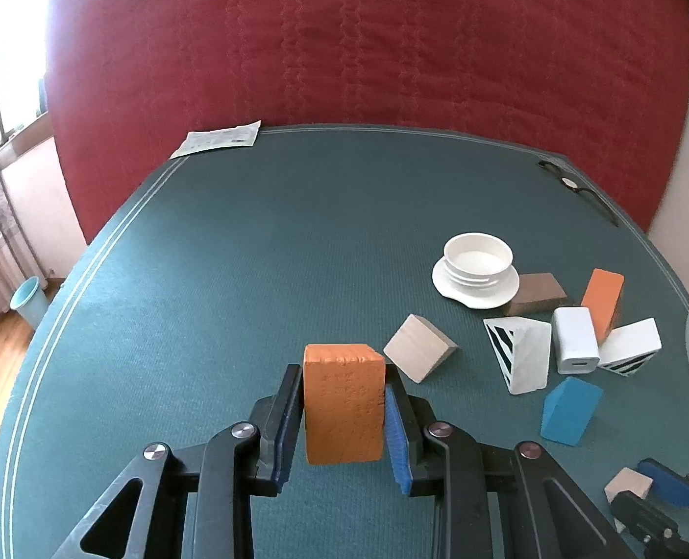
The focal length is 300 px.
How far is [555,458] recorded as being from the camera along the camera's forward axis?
11.7 cm

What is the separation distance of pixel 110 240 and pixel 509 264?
375mm

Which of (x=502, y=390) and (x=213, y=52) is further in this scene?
(x=213, y=52)

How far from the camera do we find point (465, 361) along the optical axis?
167 mm

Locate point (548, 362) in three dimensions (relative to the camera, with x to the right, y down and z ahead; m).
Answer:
(0.125, 0.049, 0.149)

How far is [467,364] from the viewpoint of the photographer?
166 millimetres

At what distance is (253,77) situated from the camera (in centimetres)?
42.7

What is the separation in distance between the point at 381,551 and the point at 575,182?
569mm

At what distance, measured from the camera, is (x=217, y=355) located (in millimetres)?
167

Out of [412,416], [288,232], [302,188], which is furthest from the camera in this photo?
[302,188]

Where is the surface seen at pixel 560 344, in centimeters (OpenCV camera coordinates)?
(14.0, 4.1, 15.7)

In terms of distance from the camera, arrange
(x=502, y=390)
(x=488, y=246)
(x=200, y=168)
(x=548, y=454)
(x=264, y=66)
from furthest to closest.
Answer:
(x=264, y=66) → (x=200, y=168) → (x=488, y=246) → (x=502, y=390) → (x=548, y=454)

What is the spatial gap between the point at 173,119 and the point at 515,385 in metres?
0.65

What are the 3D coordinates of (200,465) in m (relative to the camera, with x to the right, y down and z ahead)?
(-0.039, 0.050, 0.064)

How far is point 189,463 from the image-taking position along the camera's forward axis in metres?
0.06

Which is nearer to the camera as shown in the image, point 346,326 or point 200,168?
point 346,326

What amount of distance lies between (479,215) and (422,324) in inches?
7.15

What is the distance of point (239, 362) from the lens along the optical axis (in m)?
0.17

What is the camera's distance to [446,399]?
15.0 cm

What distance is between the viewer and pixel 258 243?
24.5cm

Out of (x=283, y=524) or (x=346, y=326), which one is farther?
(x=346, y=326)

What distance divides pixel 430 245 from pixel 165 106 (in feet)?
1.80

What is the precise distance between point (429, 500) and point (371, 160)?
365mm
